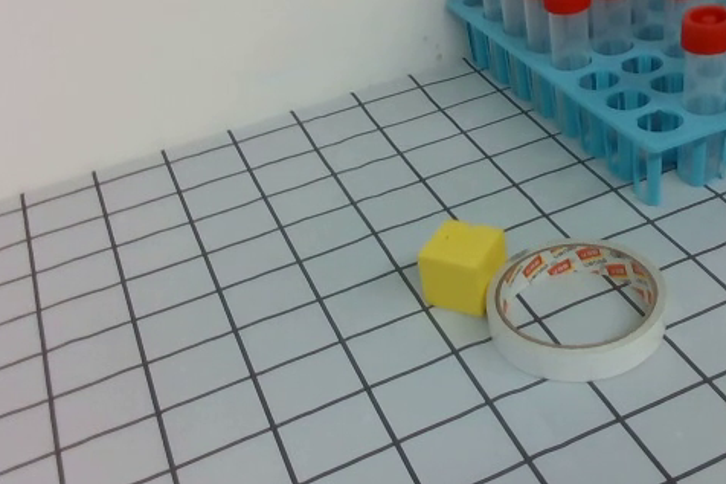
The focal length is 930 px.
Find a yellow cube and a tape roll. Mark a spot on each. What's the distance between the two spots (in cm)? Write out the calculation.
Yellow cube: pixel (461, 257), depth ≈ 47.9 cm
Tape roll: pixel (591, 362), depth ≈ 44.4 cm
Gap in the image plane ≈ 8.1 cm
Depth gap = 47.9 - 44.4 = 3.5 cm
Total distance = sqrt(gap in the image plane^2 + depth gap^2) = sqrt(8.1^2 + 3.5^2) = 8.8 cm
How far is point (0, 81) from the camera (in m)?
0.589
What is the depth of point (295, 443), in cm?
43.3
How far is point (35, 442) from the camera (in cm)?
44.7
